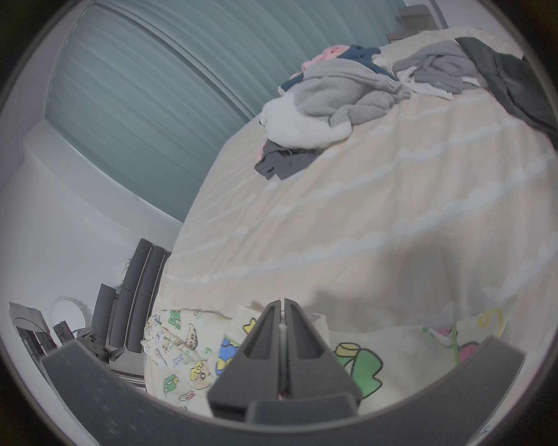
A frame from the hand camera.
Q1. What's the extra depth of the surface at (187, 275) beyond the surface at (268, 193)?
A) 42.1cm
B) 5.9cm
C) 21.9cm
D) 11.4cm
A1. B) 5.9cm

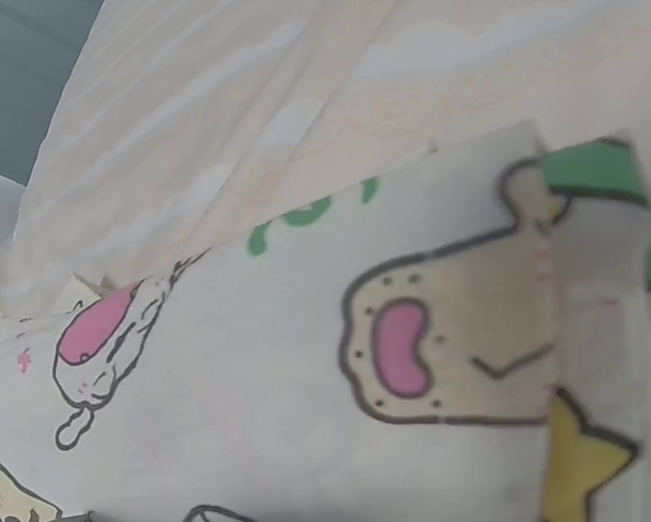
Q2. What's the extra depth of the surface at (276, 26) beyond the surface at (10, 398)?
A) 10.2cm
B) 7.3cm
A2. A) 10.2cm

